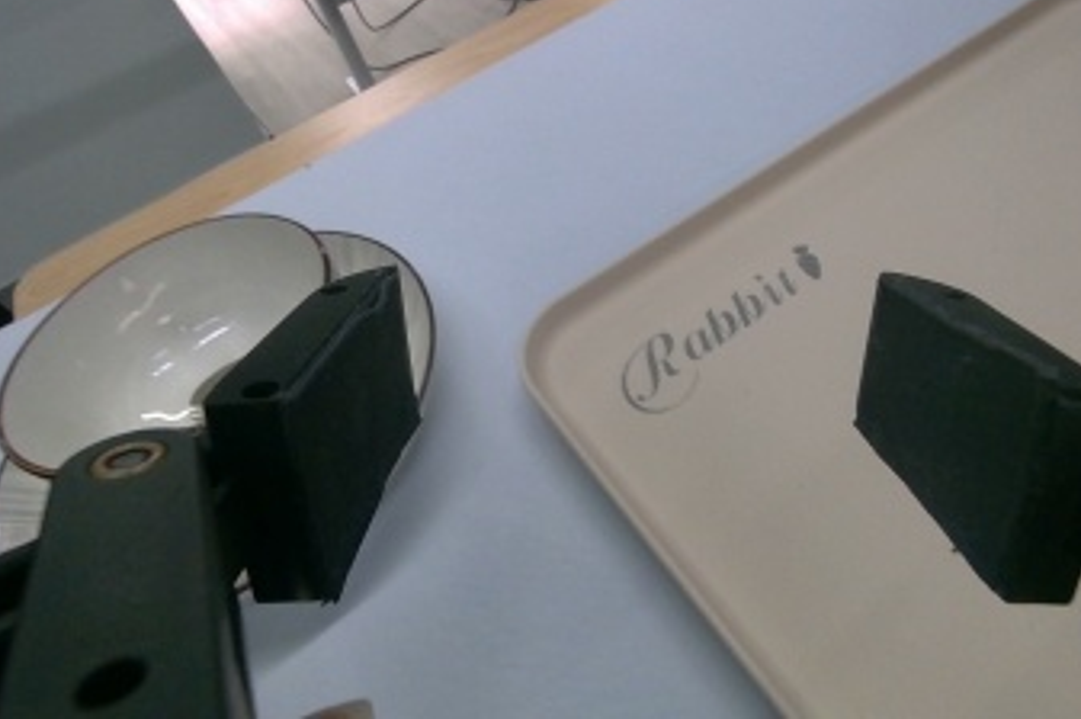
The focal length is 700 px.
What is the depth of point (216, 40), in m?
2.29
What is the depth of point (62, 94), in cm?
134.5
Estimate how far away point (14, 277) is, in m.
1.45
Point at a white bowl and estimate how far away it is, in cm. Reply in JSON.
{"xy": [120, 364], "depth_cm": 25.8}
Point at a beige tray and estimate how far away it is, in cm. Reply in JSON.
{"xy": [1050, 178], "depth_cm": 28.3}
